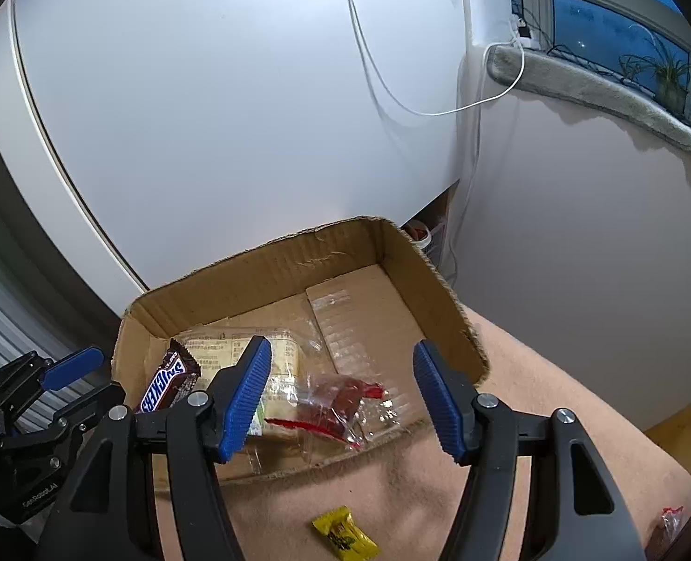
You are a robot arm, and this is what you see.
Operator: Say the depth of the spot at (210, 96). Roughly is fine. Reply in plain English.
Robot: 19 cm from the camera.
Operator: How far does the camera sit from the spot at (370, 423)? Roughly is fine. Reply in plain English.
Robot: 19 cm.
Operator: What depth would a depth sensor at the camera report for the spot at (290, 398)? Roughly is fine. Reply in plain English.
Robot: Maybe 17 cm.
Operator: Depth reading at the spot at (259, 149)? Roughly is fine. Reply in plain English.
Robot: Roughly 25 cm from the viewpoint.
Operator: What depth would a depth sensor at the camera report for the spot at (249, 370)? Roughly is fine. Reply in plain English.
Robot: The camera is 9 cm from the spot at (249, 370).
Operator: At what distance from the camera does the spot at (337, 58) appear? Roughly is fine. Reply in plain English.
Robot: 24 cm, roughly.
